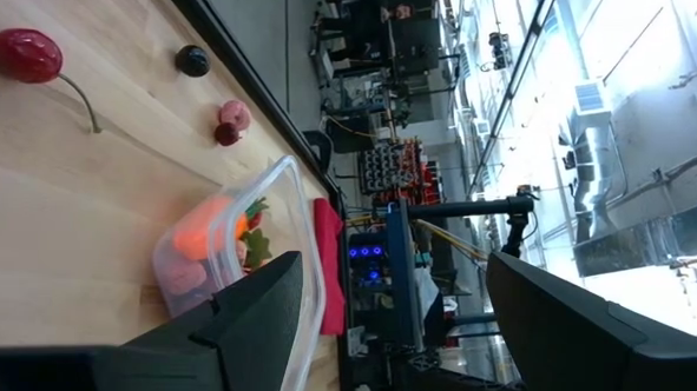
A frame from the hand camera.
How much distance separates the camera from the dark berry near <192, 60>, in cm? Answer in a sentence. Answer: The distance from the camera to the dark berry near <192, 60> is 31.6 centimeters.
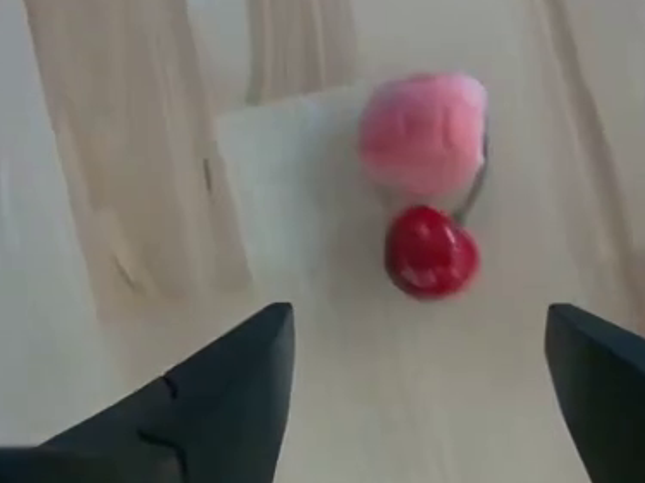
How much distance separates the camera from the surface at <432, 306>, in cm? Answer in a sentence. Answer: The distance from the camera to the surface at <432, 306> is 15.2 centimeters.
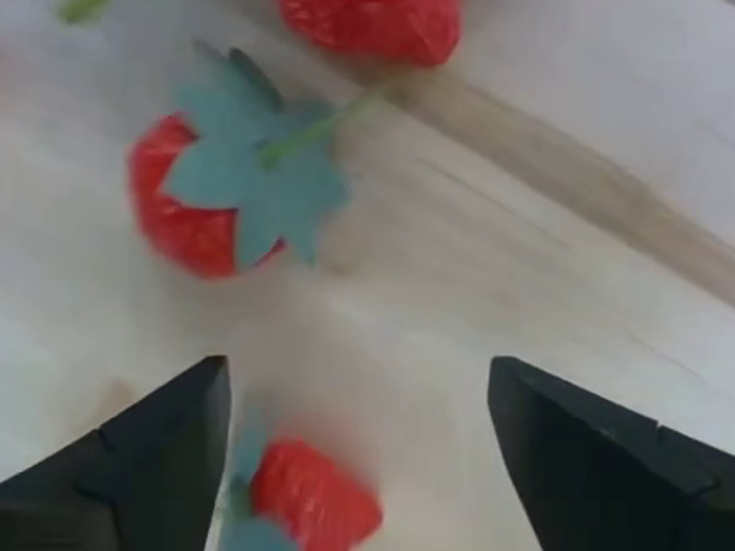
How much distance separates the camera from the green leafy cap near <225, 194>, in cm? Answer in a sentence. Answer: The distance from the camera to the green leafy cap near <225, 194> is 10.1 centimeters.
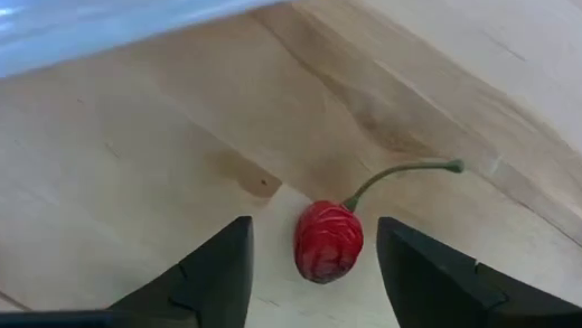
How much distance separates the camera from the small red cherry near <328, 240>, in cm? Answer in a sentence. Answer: The distance from the camera to the small red cherry near <328, 240> is 10.2 centimeters.
